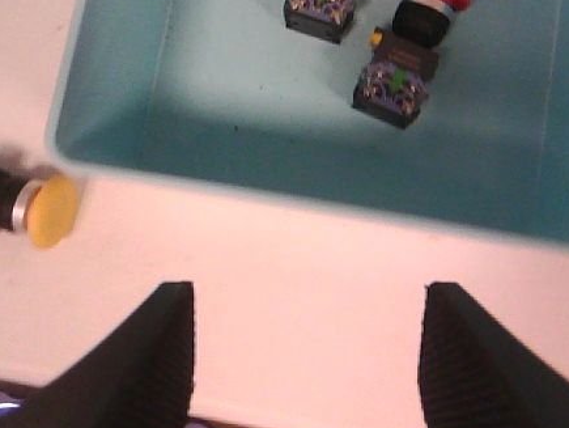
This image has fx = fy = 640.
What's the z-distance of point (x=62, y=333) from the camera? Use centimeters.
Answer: 34.9cm
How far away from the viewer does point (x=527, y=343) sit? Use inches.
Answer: 13.6in
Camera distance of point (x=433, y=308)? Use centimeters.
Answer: 10.8cm
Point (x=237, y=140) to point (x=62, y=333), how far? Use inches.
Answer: 5.4in
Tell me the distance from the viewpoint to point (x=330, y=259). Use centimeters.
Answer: 34.9cm
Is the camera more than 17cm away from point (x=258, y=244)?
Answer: Yes
